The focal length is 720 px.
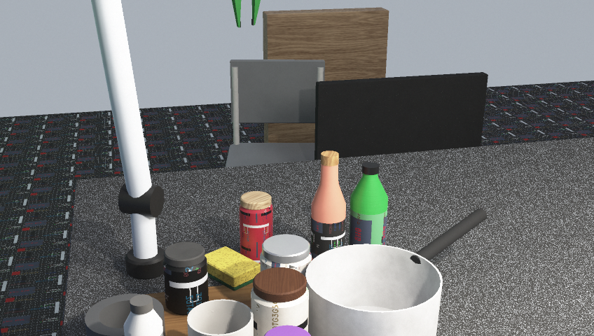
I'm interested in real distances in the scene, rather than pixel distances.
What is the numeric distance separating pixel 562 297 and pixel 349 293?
0.373 m

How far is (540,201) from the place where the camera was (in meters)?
1.606

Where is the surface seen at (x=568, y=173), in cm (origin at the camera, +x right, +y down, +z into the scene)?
(66.8, 1.3, 176.8)

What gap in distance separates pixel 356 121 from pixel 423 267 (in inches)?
68.47

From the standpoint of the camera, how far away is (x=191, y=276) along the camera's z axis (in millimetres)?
1132

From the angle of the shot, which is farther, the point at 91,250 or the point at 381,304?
the point at 91,250

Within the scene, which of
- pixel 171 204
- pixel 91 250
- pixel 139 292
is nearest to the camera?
pixel 139 292

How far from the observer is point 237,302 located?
39.68 inches

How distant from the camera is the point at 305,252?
109.7cm

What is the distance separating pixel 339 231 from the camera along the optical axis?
1.237 meters

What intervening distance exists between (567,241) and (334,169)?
1.764 ft

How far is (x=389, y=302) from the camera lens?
117.2cm

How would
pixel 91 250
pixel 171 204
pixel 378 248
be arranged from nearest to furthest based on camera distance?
pixel 378 248, pixel 91 250, pixel 171 204

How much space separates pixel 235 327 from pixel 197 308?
0.066 metres

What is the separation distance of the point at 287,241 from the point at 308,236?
0.314m

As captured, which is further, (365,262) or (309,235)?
(309,235)

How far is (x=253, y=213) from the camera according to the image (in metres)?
1.279

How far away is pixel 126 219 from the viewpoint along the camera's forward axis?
1504 mm

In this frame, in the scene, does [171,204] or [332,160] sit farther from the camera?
[171,204]

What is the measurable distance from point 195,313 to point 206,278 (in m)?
0.172

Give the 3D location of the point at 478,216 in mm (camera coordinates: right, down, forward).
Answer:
(301, 81, 1192)

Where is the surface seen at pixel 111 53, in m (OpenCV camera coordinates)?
(-0.282, -0.174, 1.092)

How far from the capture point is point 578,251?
1382 millimetres
